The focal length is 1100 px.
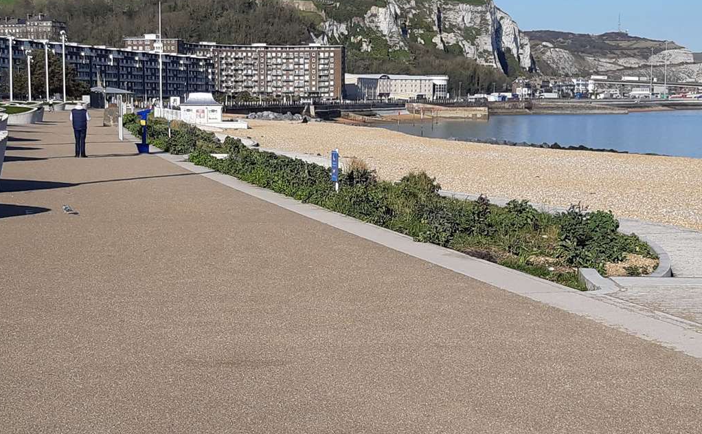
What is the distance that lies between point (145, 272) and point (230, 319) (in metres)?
2.35

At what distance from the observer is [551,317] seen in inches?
347

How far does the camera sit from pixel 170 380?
6.63 meters

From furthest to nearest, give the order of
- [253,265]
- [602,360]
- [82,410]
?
[253,265] → [602,360] → [82,410]

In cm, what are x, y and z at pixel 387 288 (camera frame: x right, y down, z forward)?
(32, 65, 1003)

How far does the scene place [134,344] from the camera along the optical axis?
24.7 ft

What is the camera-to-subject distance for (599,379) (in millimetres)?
6936

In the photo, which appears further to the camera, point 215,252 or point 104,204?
point 104,204

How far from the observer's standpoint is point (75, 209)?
52.5 ft

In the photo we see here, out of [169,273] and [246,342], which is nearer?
[246,342]

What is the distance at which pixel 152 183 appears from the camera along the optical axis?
21135 millimetres

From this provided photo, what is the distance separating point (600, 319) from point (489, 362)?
177cm

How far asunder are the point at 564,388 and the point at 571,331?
65.2 inches

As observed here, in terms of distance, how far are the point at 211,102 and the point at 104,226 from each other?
4233 centimetres

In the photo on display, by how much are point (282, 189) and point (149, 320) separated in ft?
36.7

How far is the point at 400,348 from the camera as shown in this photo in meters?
7.67

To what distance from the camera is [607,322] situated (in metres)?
8.64

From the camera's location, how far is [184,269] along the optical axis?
1083 cm

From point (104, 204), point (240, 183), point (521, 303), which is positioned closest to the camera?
point (521, 303)

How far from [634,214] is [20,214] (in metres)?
10.2

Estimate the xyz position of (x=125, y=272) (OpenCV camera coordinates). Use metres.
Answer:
(-2.18, 0.53, 10.60)

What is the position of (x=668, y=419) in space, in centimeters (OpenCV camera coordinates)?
(173, 110, 612)

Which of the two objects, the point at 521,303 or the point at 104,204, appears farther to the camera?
the point at 104,204
